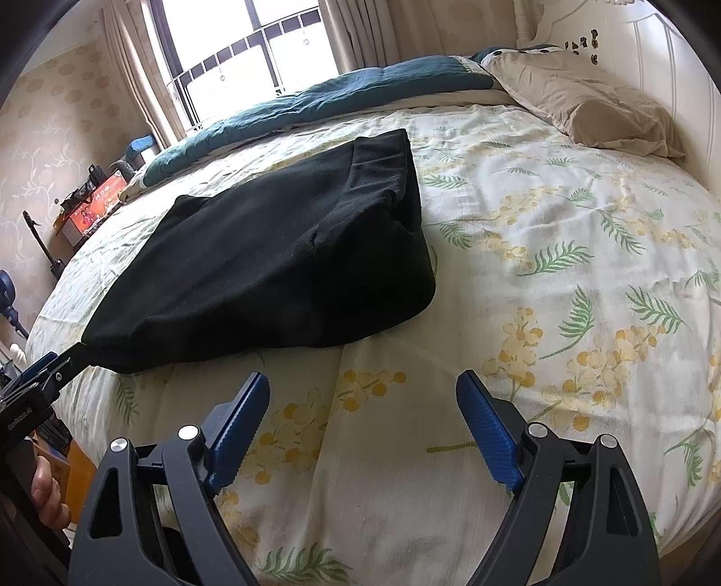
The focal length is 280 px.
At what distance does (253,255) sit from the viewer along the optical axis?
0.499 ft

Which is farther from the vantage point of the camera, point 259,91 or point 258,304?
point 259,91

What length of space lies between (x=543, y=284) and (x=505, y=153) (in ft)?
0.823

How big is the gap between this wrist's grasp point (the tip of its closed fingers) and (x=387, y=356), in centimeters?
2.0

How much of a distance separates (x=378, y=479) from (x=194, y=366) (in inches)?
5.89

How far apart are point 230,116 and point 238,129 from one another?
15.0 cm

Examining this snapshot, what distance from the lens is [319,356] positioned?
0.154 metres

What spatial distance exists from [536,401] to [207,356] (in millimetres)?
190

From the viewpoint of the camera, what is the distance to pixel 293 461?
117 millimetres

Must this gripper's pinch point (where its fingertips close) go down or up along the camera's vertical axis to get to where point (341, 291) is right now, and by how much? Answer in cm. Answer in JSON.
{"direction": "up", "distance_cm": 4.2}

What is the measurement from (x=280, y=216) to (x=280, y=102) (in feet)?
2.572

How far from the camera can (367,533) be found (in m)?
0.088

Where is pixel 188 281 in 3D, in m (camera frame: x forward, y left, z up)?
(0.159, 0.118, 0.015)

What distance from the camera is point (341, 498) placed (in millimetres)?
100

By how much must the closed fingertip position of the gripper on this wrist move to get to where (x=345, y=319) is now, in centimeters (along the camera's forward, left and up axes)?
(1.5, 1.1, 2.8)

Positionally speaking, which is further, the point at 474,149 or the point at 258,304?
the point at 474,149

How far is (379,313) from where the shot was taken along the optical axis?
14.4 centimetres

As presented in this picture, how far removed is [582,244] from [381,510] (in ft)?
0.722

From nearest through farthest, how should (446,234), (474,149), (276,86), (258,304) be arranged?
1. (258,304)
2. (446,234)
3. (474,149)
4. (276,86)

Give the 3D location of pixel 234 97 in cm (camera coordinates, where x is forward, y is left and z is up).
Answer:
(135.4, 89.4, 141.4)

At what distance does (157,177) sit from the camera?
800 mm

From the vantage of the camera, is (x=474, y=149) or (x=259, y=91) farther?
(x=259, y=91)

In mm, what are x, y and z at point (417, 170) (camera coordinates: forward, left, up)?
(300, -63, 158)

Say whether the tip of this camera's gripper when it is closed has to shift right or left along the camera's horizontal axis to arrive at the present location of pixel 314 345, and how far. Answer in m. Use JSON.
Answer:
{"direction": "left", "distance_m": 0.030}

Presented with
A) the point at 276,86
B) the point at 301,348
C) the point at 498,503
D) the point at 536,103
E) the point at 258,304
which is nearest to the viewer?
the point at 498,503

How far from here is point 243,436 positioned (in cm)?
8.2

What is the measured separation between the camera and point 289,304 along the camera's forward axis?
13.4 cm
